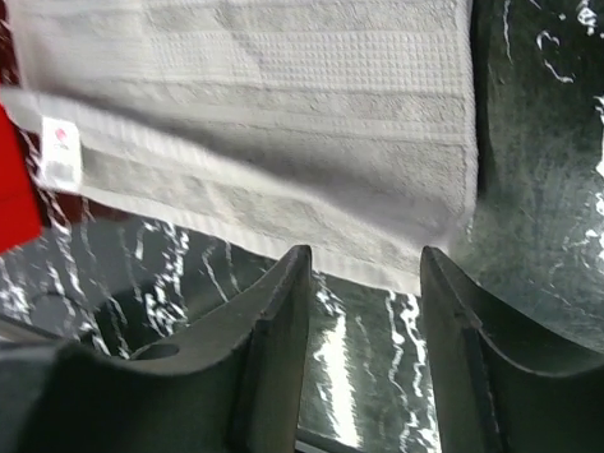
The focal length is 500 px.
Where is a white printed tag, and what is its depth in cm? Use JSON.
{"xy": [61, 157], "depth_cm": 37.0}
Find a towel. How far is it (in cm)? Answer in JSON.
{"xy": [248, 45], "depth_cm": 27.3}
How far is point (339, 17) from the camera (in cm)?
24.3
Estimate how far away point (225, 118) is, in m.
0.297
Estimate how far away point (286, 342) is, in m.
0.105
